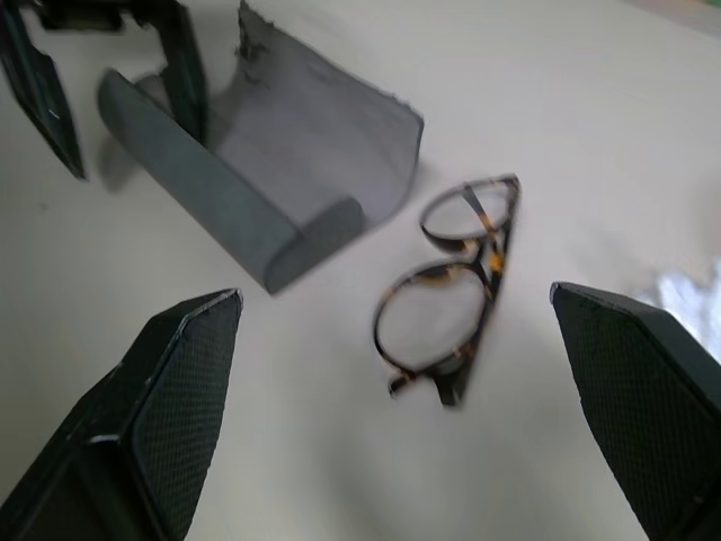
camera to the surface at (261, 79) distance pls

Maybe 26.7 cm.

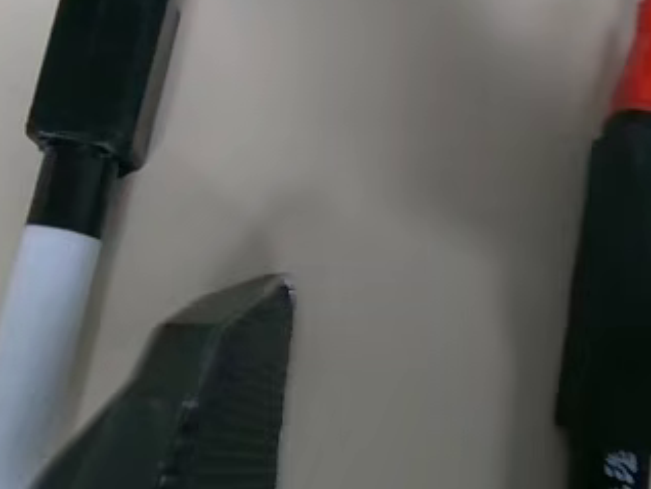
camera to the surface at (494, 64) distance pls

Maybe 11.8 cm.

